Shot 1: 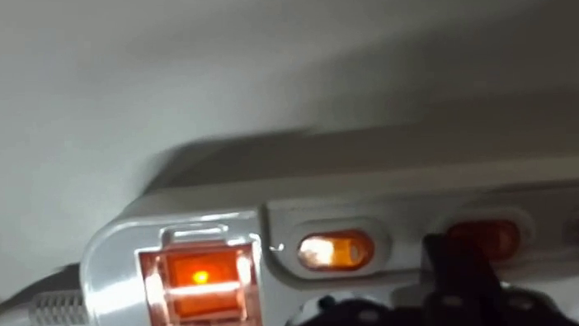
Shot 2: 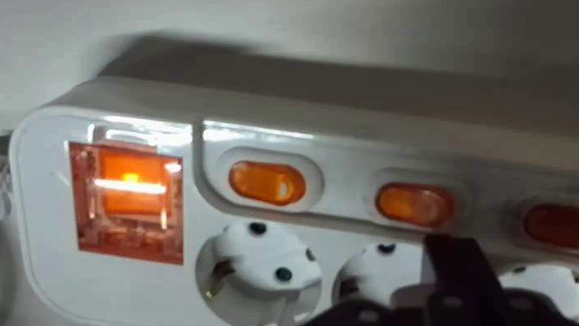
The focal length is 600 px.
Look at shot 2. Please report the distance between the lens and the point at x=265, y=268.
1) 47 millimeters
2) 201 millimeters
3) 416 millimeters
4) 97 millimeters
2

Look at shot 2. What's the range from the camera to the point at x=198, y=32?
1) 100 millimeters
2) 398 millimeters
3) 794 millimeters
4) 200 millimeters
4

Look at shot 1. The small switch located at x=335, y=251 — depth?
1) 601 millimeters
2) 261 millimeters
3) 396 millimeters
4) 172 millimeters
4

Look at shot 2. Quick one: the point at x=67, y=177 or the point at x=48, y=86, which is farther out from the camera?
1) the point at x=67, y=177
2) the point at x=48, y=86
2

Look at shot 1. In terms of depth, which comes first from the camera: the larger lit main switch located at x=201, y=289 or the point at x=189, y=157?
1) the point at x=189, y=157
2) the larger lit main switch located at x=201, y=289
2

